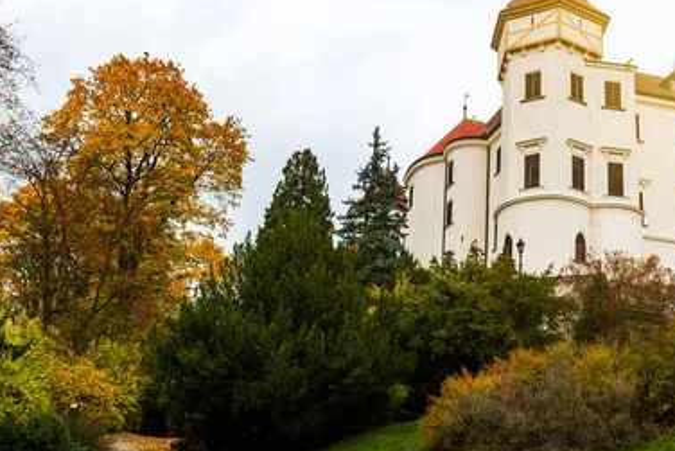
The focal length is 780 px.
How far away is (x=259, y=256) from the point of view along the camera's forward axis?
74.9ft

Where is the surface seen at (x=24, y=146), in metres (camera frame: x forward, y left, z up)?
(20.01, 7.78, 1.95)

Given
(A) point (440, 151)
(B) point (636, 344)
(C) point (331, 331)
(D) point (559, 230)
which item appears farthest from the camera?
(A) point (440, 151)

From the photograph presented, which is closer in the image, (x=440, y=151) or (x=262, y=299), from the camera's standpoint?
(x=262, y=299)

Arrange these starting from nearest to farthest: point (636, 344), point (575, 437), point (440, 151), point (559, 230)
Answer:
point (575, 437) < point (636, 344) < point (559, 230) < point (440, 151)

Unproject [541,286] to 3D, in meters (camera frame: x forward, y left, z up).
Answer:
(23.63, -6.26, -1.87)

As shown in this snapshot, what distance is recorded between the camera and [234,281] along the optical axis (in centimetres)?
2279

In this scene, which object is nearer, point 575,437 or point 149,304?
point 575,437

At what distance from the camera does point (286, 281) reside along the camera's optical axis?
22.0 m

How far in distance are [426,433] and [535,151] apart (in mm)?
23294

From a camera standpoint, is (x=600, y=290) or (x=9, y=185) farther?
(x=600, y=290)

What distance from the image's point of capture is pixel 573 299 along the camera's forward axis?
82.3 ft

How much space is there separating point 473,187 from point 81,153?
2425 cm

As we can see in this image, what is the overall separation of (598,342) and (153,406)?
54.8 ft

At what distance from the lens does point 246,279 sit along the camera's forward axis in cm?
2270

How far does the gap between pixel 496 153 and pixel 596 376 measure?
27101 mm

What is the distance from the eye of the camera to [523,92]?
127 ft

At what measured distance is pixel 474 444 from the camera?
1573 centimetres

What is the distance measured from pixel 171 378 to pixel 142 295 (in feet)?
15.3

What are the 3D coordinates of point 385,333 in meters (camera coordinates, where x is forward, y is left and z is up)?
(21.70, -1.34, -3.02)

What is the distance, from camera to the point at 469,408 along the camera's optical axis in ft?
52.8

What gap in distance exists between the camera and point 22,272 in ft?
76.2

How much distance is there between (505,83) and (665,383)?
87.4 ft
